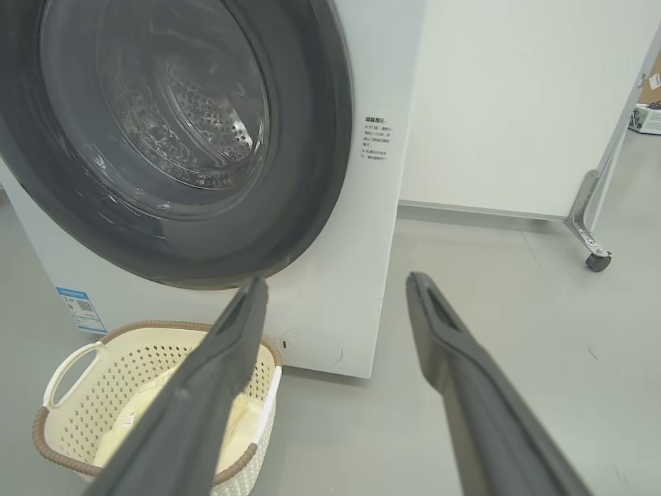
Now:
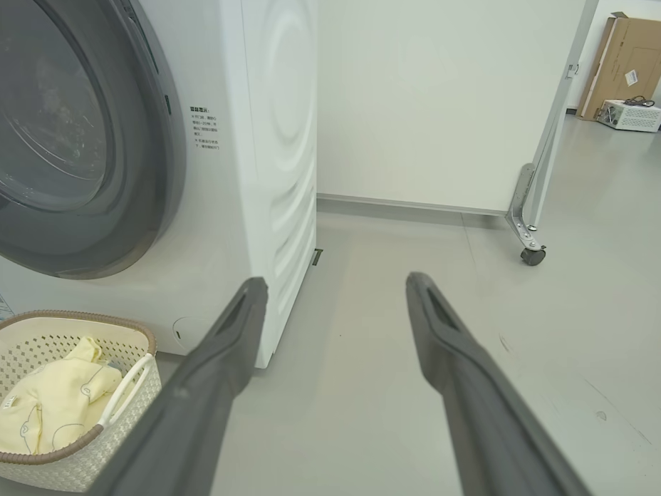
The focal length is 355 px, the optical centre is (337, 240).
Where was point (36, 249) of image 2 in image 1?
[158, 257]
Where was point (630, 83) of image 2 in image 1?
[653, 87]
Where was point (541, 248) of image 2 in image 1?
[607, 254]
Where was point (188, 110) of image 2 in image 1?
[363, 120]
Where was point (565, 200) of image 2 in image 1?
[612, 205]
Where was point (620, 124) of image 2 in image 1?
[644, 128]
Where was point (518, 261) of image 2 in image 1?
[582, 267]
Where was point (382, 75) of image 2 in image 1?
[455, 79]
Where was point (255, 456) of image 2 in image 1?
[379, 470]
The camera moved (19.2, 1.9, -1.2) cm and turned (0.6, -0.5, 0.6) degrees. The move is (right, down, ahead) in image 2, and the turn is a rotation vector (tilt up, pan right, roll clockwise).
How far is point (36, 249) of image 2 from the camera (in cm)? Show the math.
Same point in image 1: (158, 257)
Lens distortion: too large to triangulate
Depth ≈ 50.1 cm
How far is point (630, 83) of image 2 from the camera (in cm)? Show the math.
Same point in image 1: (653, 87)
Lens distortion: too large to triangulate
Depth ≈ 245.1 cm
